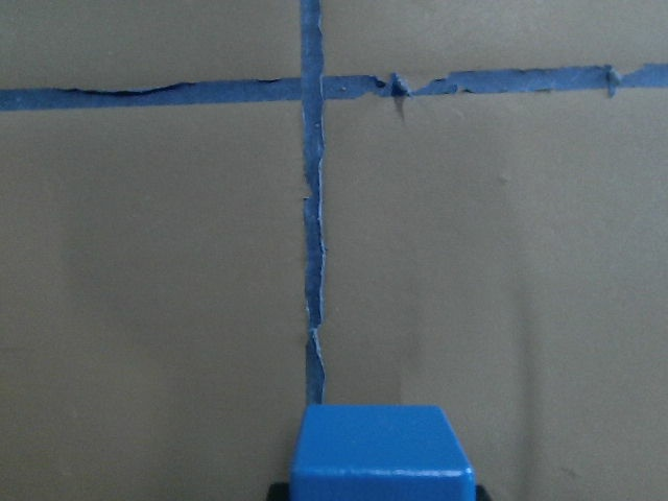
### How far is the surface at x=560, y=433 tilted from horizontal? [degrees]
0

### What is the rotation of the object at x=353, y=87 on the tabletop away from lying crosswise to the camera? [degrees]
1

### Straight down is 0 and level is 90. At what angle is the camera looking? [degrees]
4

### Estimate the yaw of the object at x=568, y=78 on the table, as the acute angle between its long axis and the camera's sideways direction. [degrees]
1

